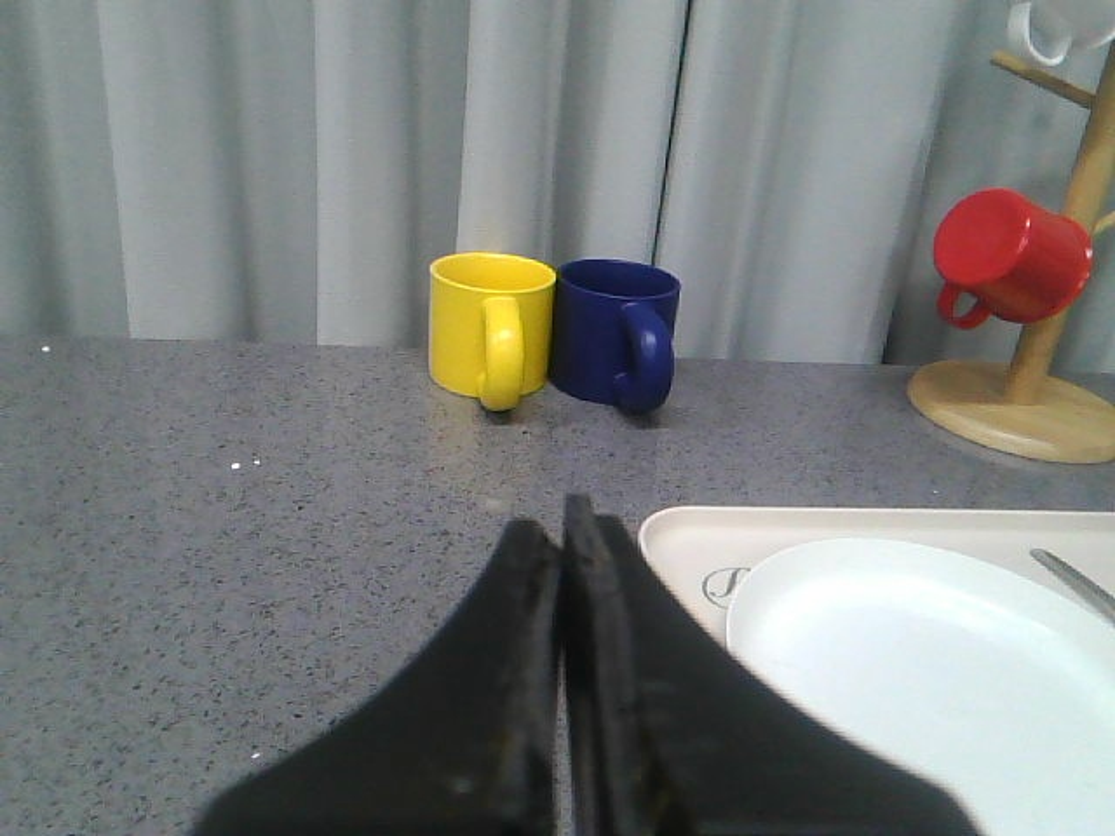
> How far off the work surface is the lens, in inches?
10.2 in
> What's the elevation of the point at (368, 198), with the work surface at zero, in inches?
4.5 in
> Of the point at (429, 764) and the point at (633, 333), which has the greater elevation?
the point at (429, 764)
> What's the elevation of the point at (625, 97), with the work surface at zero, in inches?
7.8 in
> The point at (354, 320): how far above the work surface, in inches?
0.8 in
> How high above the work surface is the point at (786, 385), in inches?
0.0 in
